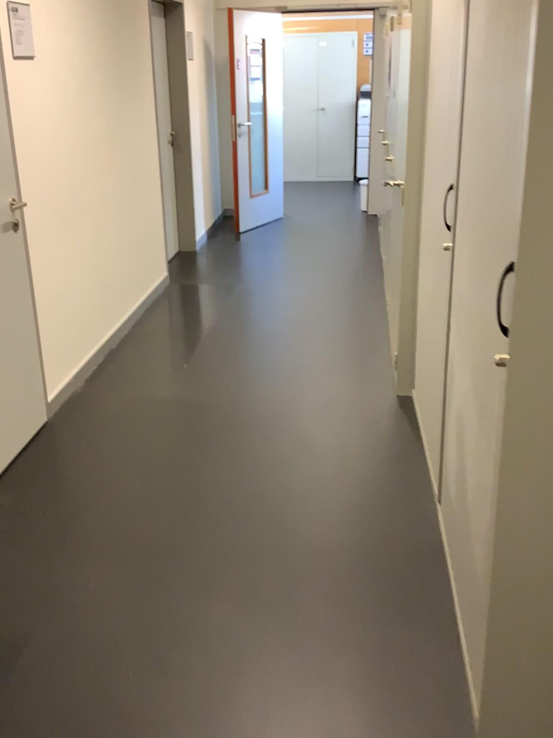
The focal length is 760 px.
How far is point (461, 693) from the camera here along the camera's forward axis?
199cm

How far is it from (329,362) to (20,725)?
2538mm

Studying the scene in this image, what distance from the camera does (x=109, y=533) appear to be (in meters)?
2.64

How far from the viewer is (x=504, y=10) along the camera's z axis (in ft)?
4.78

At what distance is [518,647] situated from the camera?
5.74ft

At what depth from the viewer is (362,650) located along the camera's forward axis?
2130 mm

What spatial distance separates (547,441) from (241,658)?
3.49ft

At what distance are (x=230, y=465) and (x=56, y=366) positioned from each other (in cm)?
115

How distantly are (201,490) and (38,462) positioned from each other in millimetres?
732

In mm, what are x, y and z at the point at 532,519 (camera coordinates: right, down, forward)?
(540, 316, 1624)

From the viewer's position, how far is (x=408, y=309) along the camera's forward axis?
3.71 metres

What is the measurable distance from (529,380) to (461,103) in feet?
3.47

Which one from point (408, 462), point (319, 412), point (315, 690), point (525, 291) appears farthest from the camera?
point (319, 412)

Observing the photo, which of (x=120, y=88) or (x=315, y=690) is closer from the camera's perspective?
(x=315, y=690)

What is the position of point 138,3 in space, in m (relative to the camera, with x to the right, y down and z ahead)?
(-0.87, -2.30, 4.65)

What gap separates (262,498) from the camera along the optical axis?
2.85 metres

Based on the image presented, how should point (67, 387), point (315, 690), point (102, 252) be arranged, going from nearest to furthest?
point (315, 690)
point (67, 387)
point (102, 252)

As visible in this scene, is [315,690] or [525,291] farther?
[315,690]

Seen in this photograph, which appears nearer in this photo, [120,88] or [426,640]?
[426,640]

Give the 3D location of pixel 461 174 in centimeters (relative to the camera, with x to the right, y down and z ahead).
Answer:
(41, -43, 168)

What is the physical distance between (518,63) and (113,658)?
1776 millimetres

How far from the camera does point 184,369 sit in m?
4.01

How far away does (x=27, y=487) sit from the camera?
2929 mm
